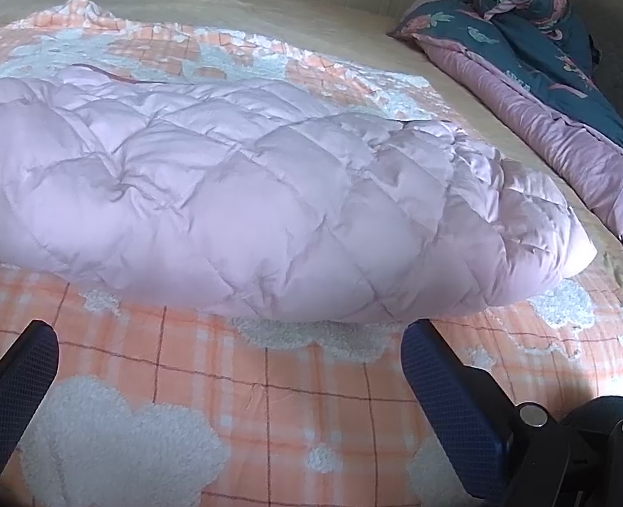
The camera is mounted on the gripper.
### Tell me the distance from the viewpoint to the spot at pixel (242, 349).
Somewhere near 0.294 meters.

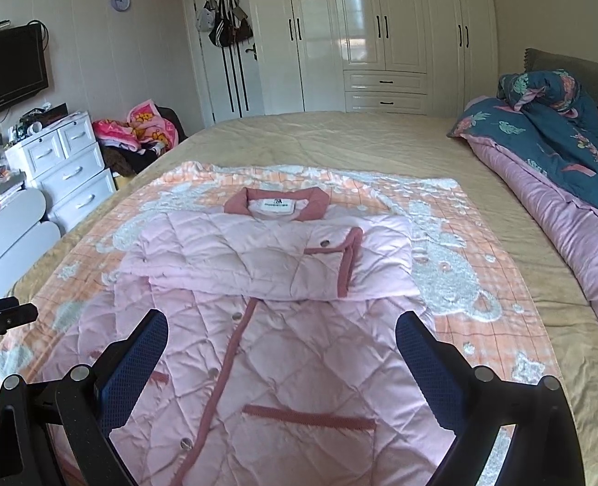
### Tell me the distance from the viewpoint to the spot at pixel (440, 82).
Somewhere near 2.079 meters.

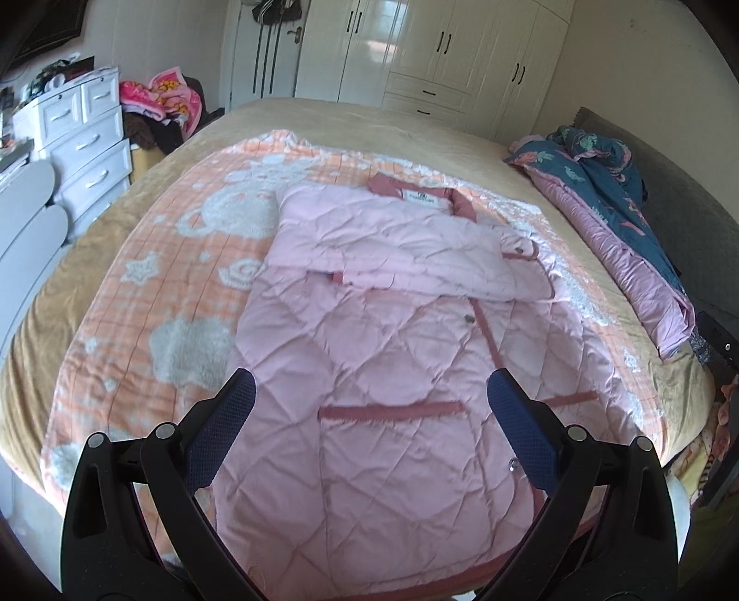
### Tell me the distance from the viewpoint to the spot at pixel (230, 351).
Somewhere near 0.274 meters.

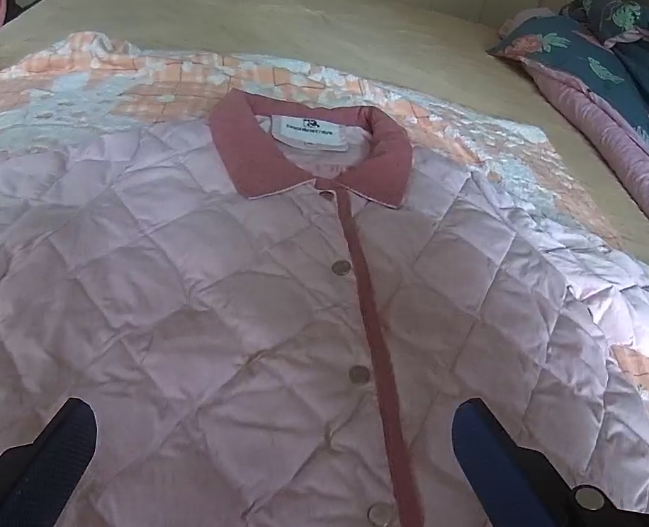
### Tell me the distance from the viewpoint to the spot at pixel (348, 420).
Somewhere near 0.264 meters.

